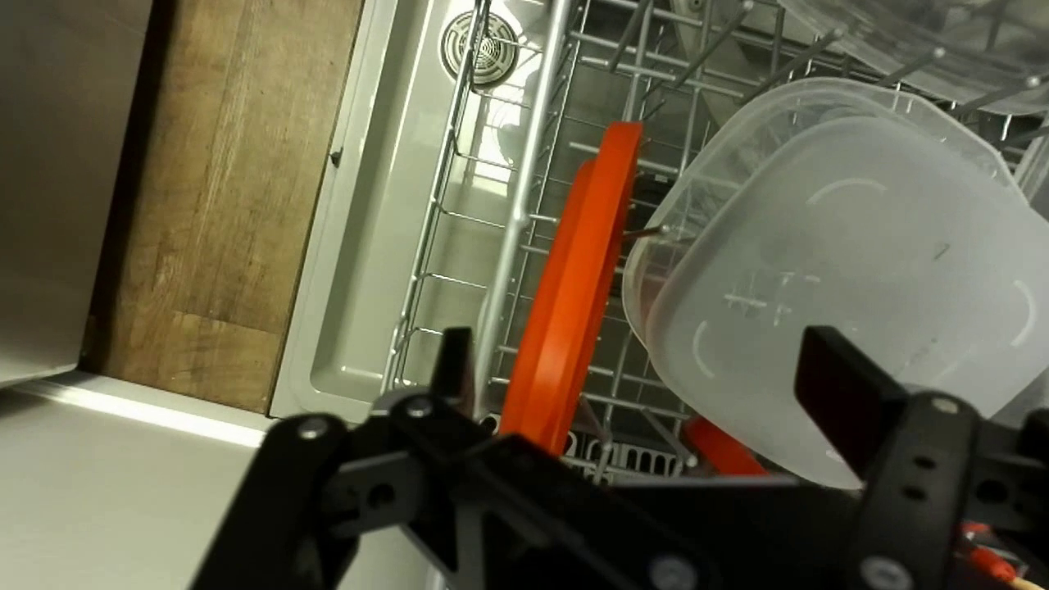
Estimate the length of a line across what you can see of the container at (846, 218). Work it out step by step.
Real size ≈ 15.9 cm
Opposite edges: (699, 154), (993, 411)
Size in pixels = √((993 - 699)² + (411 - 154)²) = 390 px
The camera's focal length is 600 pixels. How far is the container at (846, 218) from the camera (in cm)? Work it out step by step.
Distance = focal length × real size / size in pixels = 600 × 15.9 / 390 = 24.5 cm
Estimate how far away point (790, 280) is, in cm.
24.1
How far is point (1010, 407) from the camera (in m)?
0.291
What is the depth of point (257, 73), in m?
0.815
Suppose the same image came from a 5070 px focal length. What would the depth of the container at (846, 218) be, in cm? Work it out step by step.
Distance = focal length × real size / size in pixels = 5070 × 15.9 / 390 = 206.7 cm
